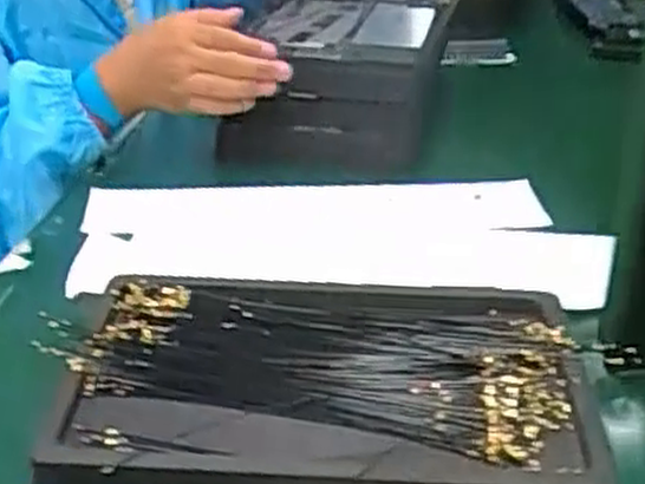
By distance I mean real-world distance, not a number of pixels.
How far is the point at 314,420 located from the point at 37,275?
22.7cm

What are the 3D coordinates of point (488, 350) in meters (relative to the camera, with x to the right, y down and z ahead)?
(0.083, 0.054, 0.468)

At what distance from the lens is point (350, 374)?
0.46 metres

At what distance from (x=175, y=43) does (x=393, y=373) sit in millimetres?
333

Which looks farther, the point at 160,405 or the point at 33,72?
the point at 33,72

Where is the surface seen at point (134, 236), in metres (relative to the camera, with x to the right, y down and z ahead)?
(-0.125, -0.004, 0.609)

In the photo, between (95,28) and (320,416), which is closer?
(320,416)

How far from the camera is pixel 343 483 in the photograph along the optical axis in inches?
15.15

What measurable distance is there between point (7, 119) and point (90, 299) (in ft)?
0.77

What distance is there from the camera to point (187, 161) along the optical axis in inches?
29.62

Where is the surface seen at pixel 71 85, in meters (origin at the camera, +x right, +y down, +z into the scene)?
(-0.190, -0.118, 0.698)

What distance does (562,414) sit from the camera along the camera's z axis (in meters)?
0.43

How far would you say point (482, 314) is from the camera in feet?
1.63

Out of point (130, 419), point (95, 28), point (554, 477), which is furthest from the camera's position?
point (95, 28)

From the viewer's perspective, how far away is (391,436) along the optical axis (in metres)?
0.42

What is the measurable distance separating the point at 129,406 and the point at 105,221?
0.21 metres

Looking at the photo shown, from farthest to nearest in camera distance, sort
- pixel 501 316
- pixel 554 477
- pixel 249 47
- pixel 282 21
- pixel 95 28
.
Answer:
1. pixel 95 28
2. pixel 282 21
3. pixel 249 47
4. pixel 501 316
5. pixel 554 477

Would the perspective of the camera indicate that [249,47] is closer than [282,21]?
Yes

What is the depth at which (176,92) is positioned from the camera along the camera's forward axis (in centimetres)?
67.1

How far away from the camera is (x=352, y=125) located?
0.72 metres

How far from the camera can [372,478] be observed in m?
0.39

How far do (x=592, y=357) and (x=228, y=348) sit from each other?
182 mm
